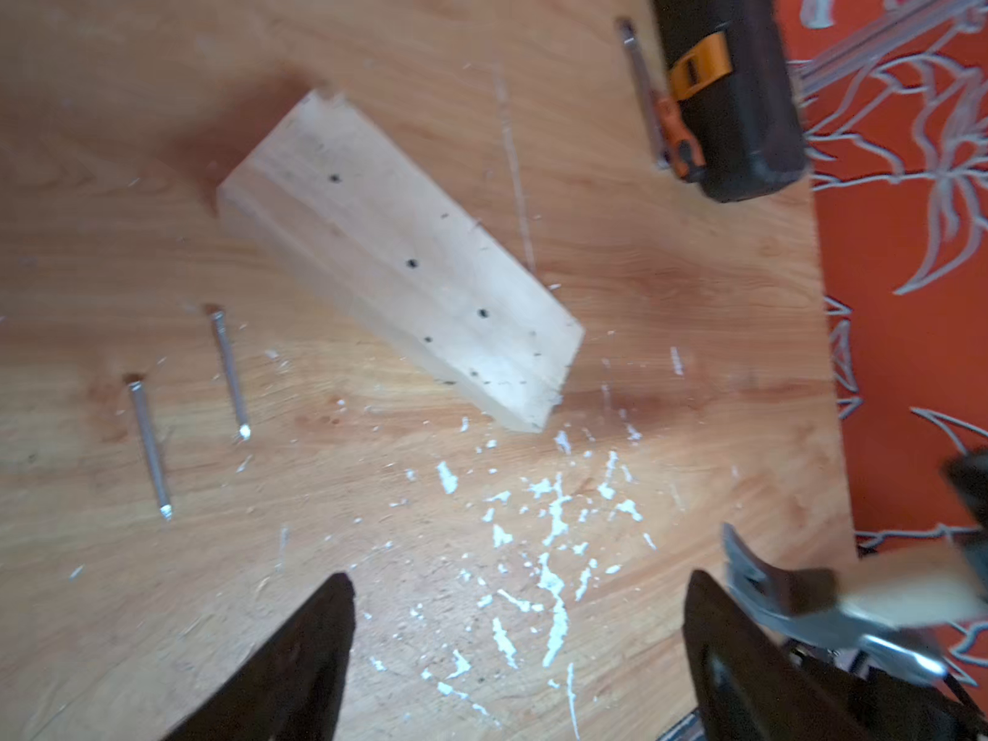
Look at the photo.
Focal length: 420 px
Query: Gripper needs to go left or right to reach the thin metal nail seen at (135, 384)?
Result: left
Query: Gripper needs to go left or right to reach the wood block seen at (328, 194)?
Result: left
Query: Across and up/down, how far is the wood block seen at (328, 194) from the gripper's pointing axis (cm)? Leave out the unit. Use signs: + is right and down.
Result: -9.4, -6.3
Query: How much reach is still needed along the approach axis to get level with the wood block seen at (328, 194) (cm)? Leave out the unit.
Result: 15.5
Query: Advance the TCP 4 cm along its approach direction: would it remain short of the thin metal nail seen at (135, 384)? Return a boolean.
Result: True
